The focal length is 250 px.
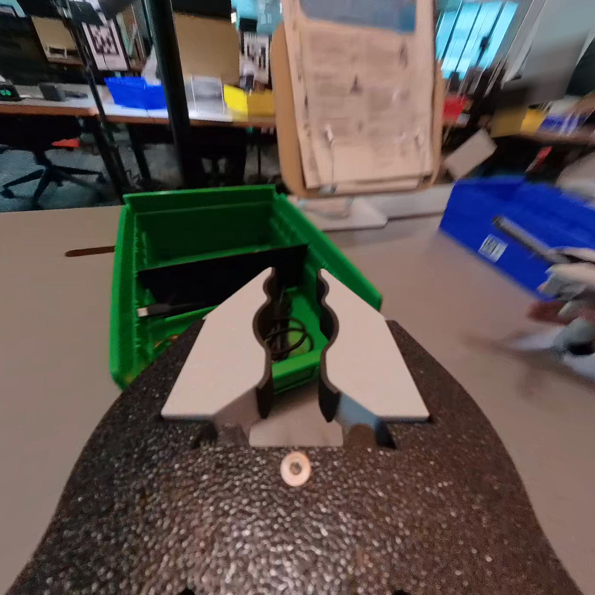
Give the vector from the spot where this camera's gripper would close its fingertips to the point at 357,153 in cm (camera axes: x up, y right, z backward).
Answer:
(22.9, 10.2, -26.9)

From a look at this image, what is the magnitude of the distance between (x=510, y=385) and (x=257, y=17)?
5.394m

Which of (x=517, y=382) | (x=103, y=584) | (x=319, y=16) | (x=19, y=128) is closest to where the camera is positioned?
(x=103, y=584)

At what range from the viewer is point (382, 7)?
387 millimetres

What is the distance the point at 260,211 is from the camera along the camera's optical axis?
1.355ft

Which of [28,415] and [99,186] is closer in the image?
[28,415]

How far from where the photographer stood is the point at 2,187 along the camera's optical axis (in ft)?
6.547

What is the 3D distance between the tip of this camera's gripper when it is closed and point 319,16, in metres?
0.435

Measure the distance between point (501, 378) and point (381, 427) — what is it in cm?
32.5

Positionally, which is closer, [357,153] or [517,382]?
[517,382]

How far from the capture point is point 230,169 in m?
1.871

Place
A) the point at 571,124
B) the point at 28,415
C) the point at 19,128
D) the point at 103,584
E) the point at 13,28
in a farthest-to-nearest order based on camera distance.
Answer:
the point at 571,124
the point at 13,28
the point at 19,128
the point at 28,415
the point at 103,584

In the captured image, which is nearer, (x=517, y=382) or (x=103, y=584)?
(x=103, y=584)

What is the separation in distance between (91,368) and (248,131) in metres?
1.700

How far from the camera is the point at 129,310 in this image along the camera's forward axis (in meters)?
0.211

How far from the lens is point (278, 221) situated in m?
0.397

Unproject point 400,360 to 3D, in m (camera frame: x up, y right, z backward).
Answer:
(-0.020, 0.033, -0.079)

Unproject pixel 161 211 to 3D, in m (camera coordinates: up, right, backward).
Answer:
(0.122, -0.193, -0.354)

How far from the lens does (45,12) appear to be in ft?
7.210

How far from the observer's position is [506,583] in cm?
3.7

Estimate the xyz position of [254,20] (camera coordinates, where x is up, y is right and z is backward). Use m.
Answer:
(3.383, -0.520, -3.047)

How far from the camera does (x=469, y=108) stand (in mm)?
3521

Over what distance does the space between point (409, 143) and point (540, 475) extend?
505mm

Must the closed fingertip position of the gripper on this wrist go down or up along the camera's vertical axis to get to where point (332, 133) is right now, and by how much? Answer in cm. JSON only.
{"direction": "up", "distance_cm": 24.7}

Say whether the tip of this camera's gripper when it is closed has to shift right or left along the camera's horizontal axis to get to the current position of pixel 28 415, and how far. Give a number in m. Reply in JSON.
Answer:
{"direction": "left", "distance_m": 0.240}

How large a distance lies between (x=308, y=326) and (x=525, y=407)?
0.253m

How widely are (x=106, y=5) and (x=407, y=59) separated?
50.12 inches
